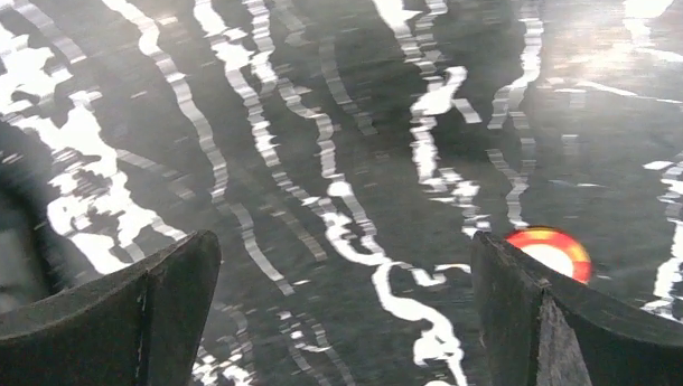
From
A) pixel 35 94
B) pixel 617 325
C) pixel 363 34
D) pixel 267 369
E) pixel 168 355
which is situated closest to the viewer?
pixel 617 325

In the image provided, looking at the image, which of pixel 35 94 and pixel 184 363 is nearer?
pixel 184 363

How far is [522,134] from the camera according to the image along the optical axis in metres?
0.18

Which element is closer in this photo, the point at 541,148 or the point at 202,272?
the point at 202,272

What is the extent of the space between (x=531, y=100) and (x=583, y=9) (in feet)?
0.11

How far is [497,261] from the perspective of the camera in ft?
0.38

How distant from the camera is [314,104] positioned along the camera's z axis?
0.641 feet

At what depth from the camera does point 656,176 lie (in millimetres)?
177

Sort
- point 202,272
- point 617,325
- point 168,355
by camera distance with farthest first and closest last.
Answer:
point 202,272, point 168,355, point 617,325

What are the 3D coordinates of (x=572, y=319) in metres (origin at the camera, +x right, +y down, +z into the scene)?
(0.038, 0.021, 0.077)

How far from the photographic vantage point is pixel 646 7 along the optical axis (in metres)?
0.15

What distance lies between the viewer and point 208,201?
0.755 ft

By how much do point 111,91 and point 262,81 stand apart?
7.0 centimetres

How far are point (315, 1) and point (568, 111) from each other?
101 millimetres

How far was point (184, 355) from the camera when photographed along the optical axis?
126mm

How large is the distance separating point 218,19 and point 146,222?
0.363 ft

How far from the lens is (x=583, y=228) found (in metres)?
0.19

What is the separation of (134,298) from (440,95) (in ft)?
0.42

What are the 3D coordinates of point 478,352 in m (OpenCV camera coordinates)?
(0.068, 0.079, 0.238)

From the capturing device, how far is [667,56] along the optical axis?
0.16 m

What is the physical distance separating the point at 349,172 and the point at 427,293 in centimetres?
7.0

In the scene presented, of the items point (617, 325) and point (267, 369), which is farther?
point (267, 369)

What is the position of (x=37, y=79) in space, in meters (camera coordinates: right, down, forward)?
(-0.134, -0.050, 0.220)
